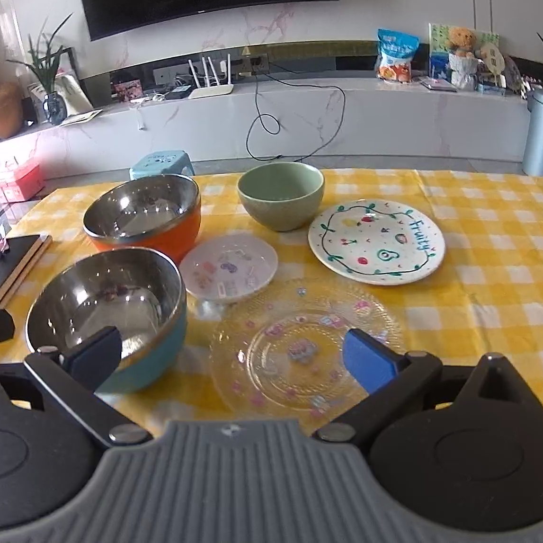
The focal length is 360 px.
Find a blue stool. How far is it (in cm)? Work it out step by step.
Location: (161, 164)
Edges: (132, 166), (191, 162)
Apparent span = sqrt((191 - 132)^2 + (166 - 162)^2) = 59 px
Physical span: about 22.3 cm
Depth = focal length * physical span / apparent span = 360 * 22.3 / 59 = 136.1 cm
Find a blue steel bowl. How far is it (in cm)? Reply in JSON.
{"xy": [106, 306], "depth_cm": 26.4}
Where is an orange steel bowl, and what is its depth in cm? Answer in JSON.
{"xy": [144, 216], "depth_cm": 37.0}
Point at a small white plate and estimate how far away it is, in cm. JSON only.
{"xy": [229, 266], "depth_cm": 34.4}
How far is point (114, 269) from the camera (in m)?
0.28
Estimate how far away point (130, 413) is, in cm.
22.9
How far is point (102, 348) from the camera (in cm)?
11.0
